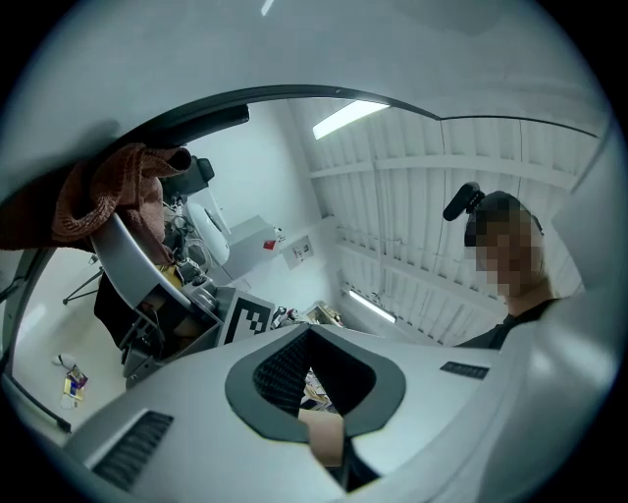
Comparing the spot at pixel (415, 217) with the spot at pixel (373, 241), the nearer to the camera is the spot at pixel (415, 217).
The estimated distance from the spot at pixel (373, 241) to the spot at pixel (319, 309) is 2.2 m.
The distance of the spot at pixel (306, 240) from the spot at pixel (284, 281) is about 0.9 m.
From the look of it, the spot at pixel (319, 309) is 3.6 m from the camera.
Looking through the camera, the spot at pixel (284, 281) is about 2.8 m away.
Along the camera's viewing axis, the spot at pixel (288, 141) is 2.3 m out.
